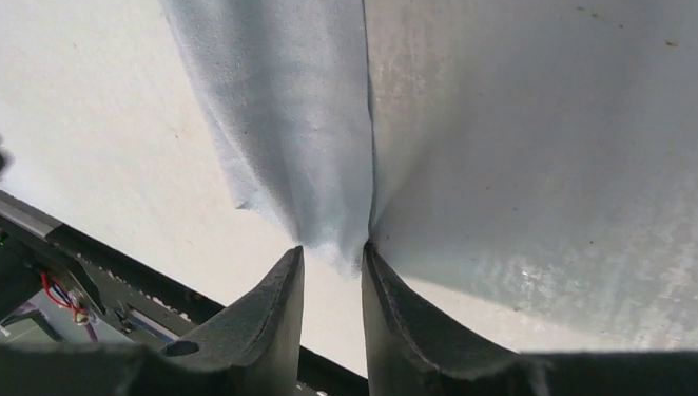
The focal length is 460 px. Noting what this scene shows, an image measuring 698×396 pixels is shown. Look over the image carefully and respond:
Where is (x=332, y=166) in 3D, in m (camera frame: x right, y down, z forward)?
(-0.005, -0.009, 0.129)

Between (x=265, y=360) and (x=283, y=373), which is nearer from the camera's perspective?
(x=265, y=360)

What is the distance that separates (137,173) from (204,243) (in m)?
0.044

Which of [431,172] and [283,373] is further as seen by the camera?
[431,172]

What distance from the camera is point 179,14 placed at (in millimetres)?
110

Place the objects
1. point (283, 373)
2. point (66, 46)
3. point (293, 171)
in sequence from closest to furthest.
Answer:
1. point (283, 373)
2. point (293, 171)
3. point (66, 46)

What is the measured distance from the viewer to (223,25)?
0.362ft

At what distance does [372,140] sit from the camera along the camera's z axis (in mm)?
118

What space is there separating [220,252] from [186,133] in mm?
70

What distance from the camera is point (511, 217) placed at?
0.358 feet

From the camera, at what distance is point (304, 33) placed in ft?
0.350

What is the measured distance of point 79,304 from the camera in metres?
0.434

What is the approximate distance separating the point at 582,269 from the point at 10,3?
0.724 ft

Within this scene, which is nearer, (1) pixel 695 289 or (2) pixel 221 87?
(1) pixel 695 289

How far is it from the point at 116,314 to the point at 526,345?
37.5 centimetres

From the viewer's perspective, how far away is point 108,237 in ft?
0.962

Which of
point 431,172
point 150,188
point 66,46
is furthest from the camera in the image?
point 150,188

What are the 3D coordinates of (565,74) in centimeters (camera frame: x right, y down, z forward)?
(3.9, -2.2, 8.3)

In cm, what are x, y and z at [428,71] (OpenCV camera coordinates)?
(1.7, -2.7, 9.8)

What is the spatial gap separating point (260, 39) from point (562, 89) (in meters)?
0.069

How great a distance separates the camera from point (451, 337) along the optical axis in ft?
0.260

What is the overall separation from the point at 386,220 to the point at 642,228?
2.51 inches

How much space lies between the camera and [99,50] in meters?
0.161
